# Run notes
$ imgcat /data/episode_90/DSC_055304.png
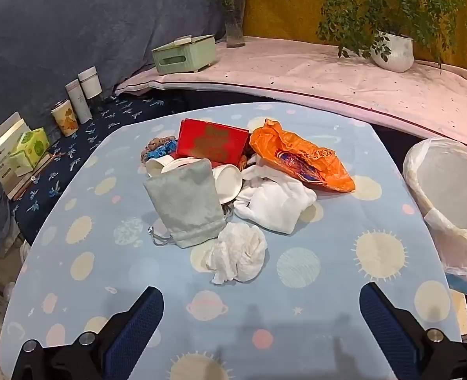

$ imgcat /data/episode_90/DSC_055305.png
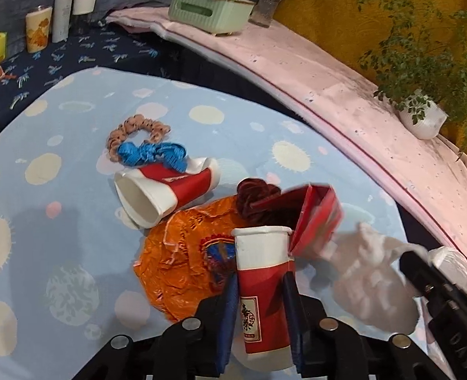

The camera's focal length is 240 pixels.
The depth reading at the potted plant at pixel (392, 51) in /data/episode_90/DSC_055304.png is 0.565 metres.
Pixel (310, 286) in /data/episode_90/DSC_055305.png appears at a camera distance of 0.215 metres.
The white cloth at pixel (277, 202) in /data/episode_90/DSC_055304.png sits 0.275 metres from the camera.
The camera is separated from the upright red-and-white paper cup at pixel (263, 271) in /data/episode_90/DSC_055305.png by 0.112 metres.
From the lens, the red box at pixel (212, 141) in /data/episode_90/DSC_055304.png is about 0.329 metres away.
